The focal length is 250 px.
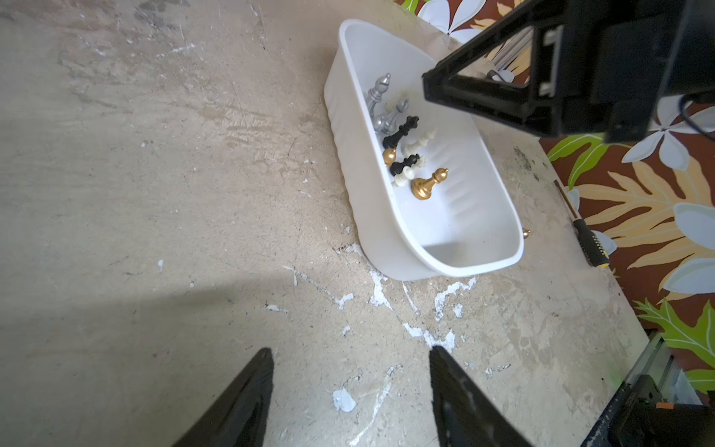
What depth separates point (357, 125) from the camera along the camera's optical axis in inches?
7.80

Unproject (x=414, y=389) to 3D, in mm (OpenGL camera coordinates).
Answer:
(46, -122, -192)

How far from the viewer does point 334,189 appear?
231 millimetres

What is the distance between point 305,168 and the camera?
22.3cm

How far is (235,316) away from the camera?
0.497ft

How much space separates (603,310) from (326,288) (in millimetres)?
521

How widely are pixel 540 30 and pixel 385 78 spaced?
0.145 m

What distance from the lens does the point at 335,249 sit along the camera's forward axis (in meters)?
0.206

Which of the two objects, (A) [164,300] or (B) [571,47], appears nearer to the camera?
(B) [571,47]

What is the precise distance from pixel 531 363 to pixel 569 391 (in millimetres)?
70

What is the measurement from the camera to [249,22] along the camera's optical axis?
0.862 feet

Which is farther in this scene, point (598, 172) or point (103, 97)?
point (598, 172)

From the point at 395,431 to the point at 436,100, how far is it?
0.214m

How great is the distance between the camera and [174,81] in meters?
0.192

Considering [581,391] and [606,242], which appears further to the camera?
[606,242]

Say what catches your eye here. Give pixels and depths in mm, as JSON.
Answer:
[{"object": "screwdriver", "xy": [587, 239], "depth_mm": 483}]

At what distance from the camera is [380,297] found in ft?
0.685

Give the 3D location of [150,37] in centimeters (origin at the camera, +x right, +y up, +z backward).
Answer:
(-16.1, 13.4, -19.6)
